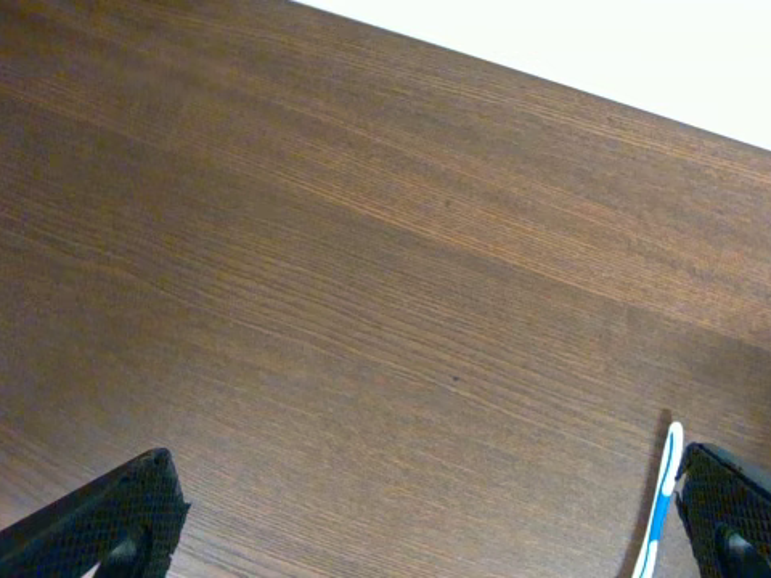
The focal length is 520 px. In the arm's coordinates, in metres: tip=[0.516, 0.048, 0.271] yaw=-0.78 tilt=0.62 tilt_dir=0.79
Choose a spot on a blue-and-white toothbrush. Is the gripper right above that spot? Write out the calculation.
Blue-and-white toothbrush: pixel (677, 443)
Where the gripper would land: (433, 401)
Gap right in the image ~ 0.171 m
Gap up in the image ~ -0.028 m
Image right, in the arm's axes = (cos(yaw), sin(yaw)) = (cos(-0.78), sin(-0.78)) = (0.711, -0.703)
Image up, in the arm's axes = (-sin(yaw), cos(yaw)) = (0.703, 0.711)
Move = gap right * image right + gap up * image up = 0.171 * (0.711, -0.703) + (-0.028) * (0.703, 0.711) = (0.102, -0.140) m
Target = tip + move = (0.516, 0.048) + (0.102, -0.140) = (0.618, -0.092) m
Length of the move = sqrt(0.102**2 + (-0.140)**2) = 0.173 m
Lined up (within 0.02 m)? 0.173 >= 0.02, so no
